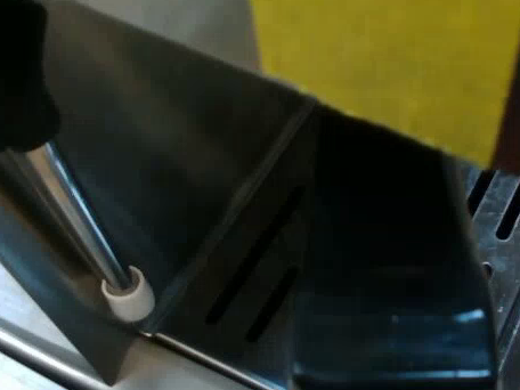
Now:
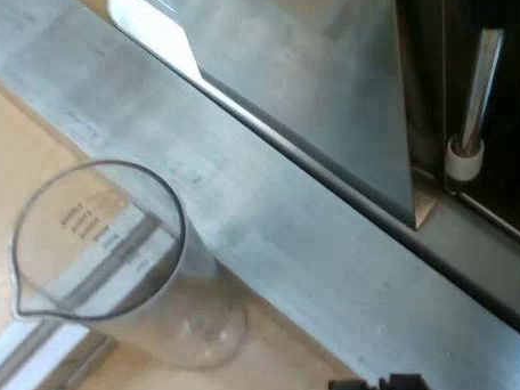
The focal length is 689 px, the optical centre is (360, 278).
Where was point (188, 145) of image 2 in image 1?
out of view
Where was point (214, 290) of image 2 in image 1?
out of view
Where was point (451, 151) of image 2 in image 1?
[106, 291]
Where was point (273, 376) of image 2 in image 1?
out of view
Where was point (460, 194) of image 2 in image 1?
[156, 335]
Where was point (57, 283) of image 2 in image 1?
out of view
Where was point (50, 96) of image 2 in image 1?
out of view
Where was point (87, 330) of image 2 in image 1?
out of view
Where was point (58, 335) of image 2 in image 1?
out of view
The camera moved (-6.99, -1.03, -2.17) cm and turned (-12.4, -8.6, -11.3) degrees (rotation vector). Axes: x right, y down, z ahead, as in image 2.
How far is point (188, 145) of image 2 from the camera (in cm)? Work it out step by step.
In image 1: out of view, so can't triangulate
Depth by eye ≈ 28.2 cm
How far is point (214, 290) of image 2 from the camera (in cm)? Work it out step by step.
In image 1: out of view, so can't triangulate
Depth by eye ≈ 24.7 cm
